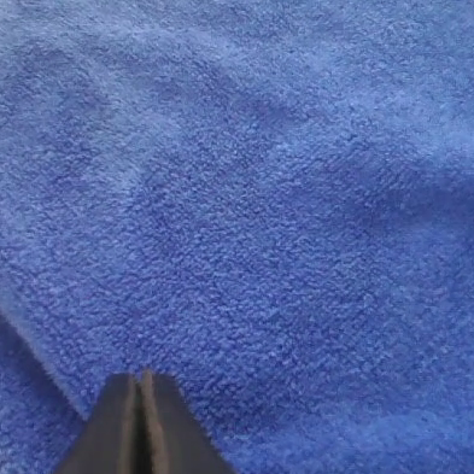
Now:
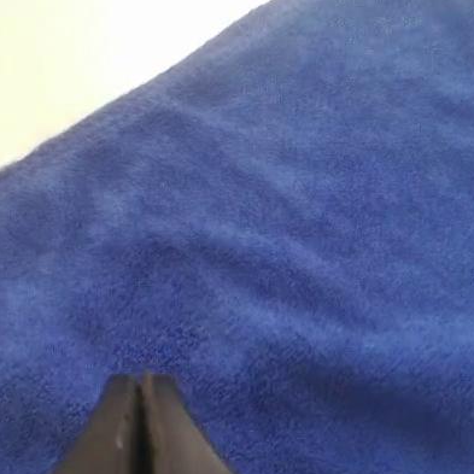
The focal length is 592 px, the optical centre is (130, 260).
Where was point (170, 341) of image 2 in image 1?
[58, 158]
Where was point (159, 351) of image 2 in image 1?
[46, 169]
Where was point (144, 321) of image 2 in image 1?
[25, 138]
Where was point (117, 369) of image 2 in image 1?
out of view
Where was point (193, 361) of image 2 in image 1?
[85, 177]
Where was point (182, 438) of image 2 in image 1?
on the gripper
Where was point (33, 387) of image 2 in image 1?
out of view
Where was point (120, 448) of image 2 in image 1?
on the gripper
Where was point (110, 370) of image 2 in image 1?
out of view
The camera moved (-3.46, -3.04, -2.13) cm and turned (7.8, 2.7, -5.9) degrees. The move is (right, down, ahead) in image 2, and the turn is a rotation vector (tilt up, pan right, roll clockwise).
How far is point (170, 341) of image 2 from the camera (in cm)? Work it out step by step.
Same point in image 1: (58, 158)
Lens distortion: small
Without the rotation = (58, 158) rotated by (-7.8, -2.7, 5.9) degrees = (37, 231)
Disparity in x = 37 - 170 = -133 px
Pixels from centre = 37 - 130 = -93 px
Depth = (focal length · move right - pixels from centre · move ahead) / disparity = (592 · (-3.46) - (-93) · (-2.13)) / (-133) = (-2048.32 - 198.09) / (-133) = -2246.41 / (-133) = 16.9 cm
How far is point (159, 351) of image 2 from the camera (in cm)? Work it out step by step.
Same point in image 1: (46, 169)
Lens distortion: small
Without the rotation = (46, 169) rotated by (-7.8, -2.7, 5.9) degrees = (24, 240)
Disparity in x = 24 - 159 = -135 px
Pixels from centre = 24 - 130 = -106 px
Depth = (focal length · move right - pixels from centre · move ahead) / disparity = (592 · (-3.46) - (-106) · (-2.13)) / (-135) = (-2048.32 - 225.78) / (-135) = -2274.1 / (-135) = 16.8 cm
